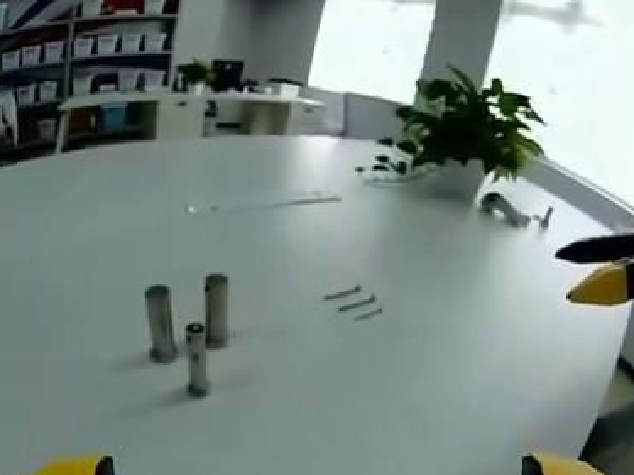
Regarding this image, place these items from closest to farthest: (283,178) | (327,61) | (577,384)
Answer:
(577,384)
(283,178)
(327,61)

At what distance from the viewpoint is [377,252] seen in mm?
516

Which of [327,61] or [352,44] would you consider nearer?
[352,44]

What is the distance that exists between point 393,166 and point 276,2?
5340mm

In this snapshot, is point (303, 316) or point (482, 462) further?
point (303, 316)

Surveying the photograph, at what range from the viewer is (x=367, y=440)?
0.23 m

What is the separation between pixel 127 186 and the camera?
1.987 feet

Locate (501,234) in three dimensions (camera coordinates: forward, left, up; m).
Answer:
(0.744, -0.420, 0.022)

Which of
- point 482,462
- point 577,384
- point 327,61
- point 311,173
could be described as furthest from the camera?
point 327,61

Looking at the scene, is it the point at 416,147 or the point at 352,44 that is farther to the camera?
the point at 352,44

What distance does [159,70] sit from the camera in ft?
14.76

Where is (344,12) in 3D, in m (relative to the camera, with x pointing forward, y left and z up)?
(3.679, -0.324, 2.735)

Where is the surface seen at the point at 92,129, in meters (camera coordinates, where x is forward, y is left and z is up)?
(4.182, 3.110, 1.681)

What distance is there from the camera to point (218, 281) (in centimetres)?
27.2

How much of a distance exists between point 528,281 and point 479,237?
0.16 m

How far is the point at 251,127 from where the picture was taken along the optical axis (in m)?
3.88

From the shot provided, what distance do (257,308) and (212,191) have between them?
34.5 centimetres

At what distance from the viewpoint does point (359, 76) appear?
3647 millimetres

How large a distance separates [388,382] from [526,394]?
6.23 inches

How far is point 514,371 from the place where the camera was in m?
0.33

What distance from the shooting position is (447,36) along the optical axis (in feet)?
8.36

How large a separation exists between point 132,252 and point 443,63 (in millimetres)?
2972

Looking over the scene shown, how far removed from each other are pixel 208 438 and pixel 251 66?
609.1 cm
